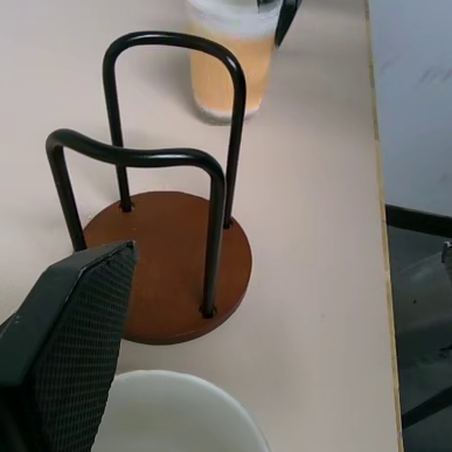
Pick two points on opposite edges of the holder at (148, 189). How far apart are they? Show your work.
True span ≈ 15.3 cm
Edge pixels: (143, 31), (153, 343)
Span in the image = √((153 - 143)² + (343 - 31)²) = 312 px
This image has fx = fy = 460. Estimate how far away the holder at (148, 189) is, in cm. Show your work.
Depth = focal length · true span / span in the image = 460 · 15.3 / 312 = 22.6 cm
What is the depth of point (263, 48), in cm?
30.9
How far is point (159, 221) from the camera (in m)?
0.285
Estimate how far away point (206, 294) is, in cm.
23.2
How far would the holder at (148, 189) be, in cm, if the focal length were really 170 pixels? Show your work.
Depth = focal length · true span / span in the image = 170 · 15.3 / 312 = 8.3 cm
